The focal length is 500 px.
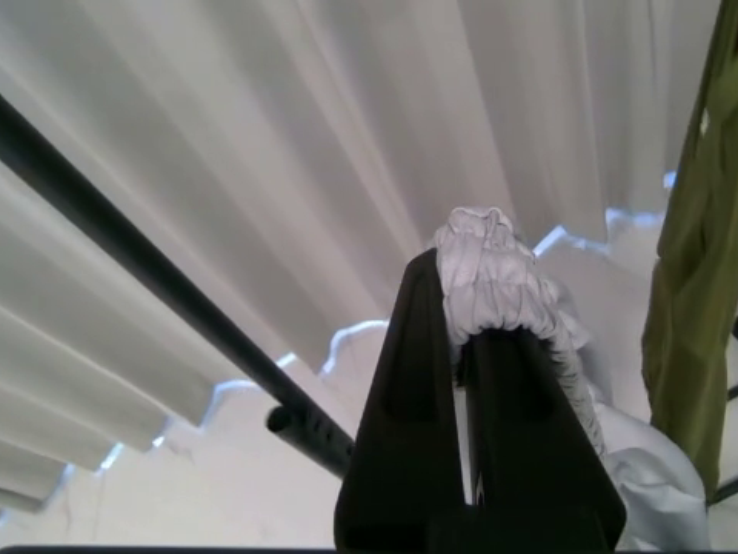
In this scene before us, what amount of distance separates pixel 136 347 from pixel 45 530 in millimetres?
624

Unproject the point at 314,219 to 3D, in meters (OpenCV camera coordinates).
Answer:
(-0.117, -0.127, 1.115)

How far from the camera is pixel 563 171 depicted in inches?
45.81

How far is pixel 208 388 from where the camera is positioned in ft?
4.68

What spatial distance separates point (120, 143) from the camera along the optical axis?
89.0cm

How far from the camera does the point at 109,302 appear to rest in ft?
3.78

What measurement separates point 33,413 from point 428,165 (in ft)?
3.68

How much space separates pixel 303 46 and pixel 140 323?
755mm

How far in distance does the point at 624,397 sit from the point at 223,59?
3.316 feet

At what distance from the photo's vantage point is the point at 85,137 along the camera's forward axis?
85.9 centimetres

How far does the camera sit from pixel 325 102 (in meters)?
0.94

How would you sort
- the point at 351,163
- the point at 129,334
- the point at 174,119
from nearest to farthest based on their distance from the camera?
the point at 174,119, the point at 351,163, the point at 129,334

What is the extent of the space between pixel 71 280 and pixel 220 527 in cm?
65.6

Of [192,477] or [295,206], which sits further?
[192,477]

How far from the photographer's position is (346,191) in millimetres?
1084

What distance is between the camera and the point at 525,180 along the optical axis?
1.17m

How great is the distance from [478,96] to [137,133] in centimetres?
63.2

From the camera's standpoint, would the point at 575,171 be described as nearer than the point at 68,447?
Yes

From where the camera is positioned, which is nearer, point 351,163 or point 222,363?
point 351,163

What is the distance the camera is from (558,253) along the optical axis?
1307 millimetres

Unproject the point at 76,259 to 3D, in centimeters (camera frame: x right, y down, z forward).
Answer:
(-58.5, -3.5, 104.1)

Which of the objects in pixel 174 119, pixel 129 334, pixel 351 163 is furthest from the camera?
pixel 129 334

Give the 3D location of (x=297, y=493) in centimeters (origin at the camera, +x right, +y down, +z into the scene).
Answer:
(-16.5, 50.7, 118.0)
